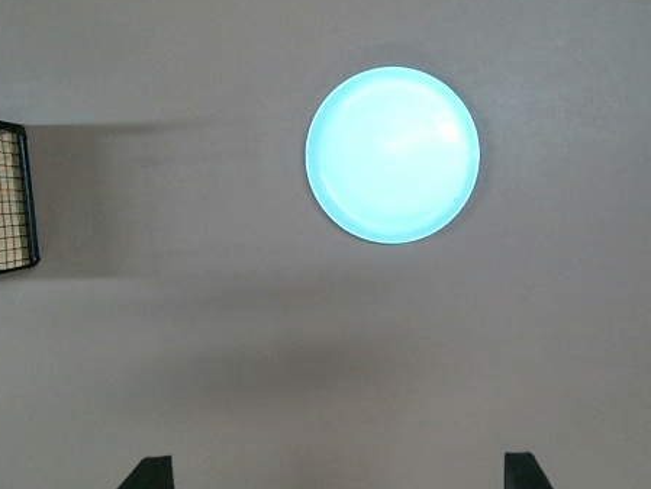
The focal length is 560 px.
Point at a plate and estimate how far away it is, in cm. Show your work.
Position in the image: (393, 138)
Edge pixels: (392, 67), (392, 243)
Apparent size = 243 − 67 = 176 px
Actual size ≈ 18.5 cm
Depth = focal length × actual size ÷ apparent size = 560 × 18.5 ÷ 176 = 58.9 cm
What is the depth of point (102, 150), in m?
0.62
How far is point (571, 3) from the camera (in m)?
0.58
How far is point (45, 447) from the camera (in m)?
0.68
